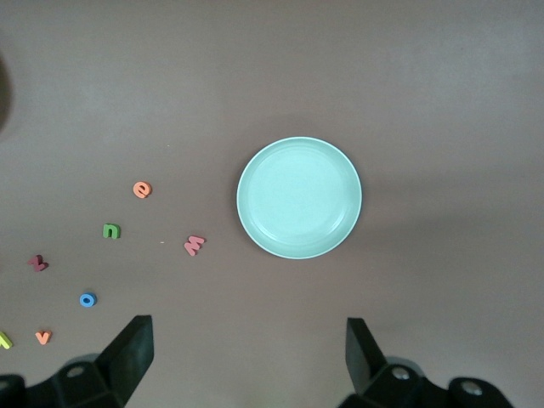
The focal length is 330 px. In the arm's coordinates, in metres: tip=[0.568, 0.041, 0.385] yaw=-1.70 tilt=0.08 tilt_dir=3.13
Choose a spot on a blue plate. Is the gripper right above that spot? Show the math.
Blue plate: at (299, 197)
Where the gripper would land: (263, 196)
Gap right in the picture ≈ 0.060 m
Gap up in the picture ≈ -0.002 m
Picture right, in the arm's axes = (cos(yaw), sin(yaw)) = (cos(-1.70), sin(-1.70)) = (-0.129, -0.992)
Picture up, in the arm's axes = (-sin(yaw), cos(yaw)) = (0.992, -0.129)
Move = gap right * picture right + gap up * picture up = 0.060 * (-0.129, -0.992) + (-0.002) * (0.992, -0.129) = (-0.010, -0.059) m
Goal = tip + move = (0.568, 0.041) + (-0.010, -0.059) = (0.558, -0.018) m
Distance to move = sqrt((-0.010)^2 + (-0.059)^2) = 0.060 m
Lined up (within 0.02 m)? 0.060 >= 0.02, so no
